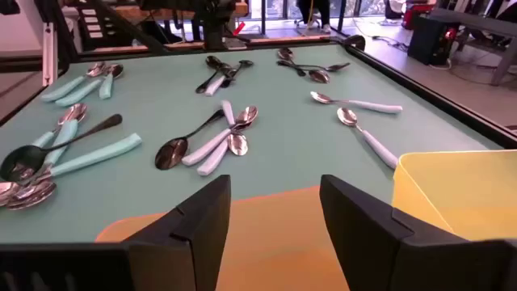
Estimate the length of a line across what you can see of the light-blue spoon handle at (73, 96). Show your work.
Actual size ≈ 8.3 cm
Edges: (59, 105), (100, 83)
Apparent size = √((100 - 59)² + (105 - 83)²) = 47 px
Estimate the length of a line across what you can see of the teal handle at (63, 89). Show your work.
Actual size ≈ 8.0 cm
Edges: (42, 100), (82, 81)
Apparent size = √((82 - 42)² + (100 - 81)²) = 44 px
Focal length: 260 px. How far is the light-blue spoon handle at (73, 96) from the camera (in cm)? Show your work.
Depth = focal length × actual size / apparent size = 260 × 8.3 / 47 = 45.9 cm
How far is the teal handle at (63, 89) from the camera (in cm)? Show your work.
Depth = focal length × actual size / apparent size = 260 × 8.0 / 44 = 47.3 cm
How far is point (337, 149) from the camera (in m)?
0.34
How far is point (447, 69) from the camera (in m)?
3.04
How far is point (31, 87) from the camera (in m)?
0.51
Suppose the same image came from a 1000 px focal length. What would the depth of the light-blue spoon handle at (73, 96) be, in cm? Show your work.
Depth = focal length × actual size / apparent size = 1000 × 8.3 / 47 = 176.6 cm
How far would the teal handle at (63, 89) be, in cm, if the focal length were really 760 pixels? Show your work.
Depth = focal length × actual size / apparent size = 760 × 8.0 / 44 = 138.2 cm
